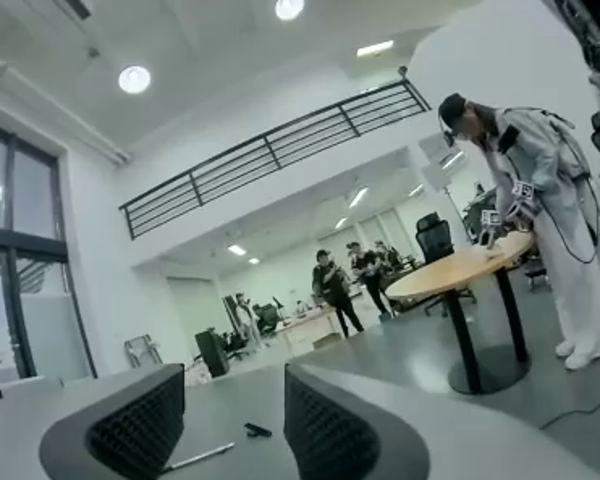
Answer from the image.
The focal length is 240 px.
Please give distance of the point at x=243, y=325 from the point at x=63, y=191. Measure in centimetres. Close to 465.6 centimetres.
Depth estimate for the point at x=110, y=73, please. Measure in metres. Close to 2.894 metres.
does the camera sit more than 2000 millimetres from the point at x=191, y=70 yep
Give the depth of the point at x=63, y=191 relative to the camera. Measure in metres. The depth is 2.656 metres.
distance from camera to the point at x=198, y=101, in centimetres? Its depth is about 426.5 centimetres.
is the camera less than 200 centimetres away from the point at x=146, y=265 nope
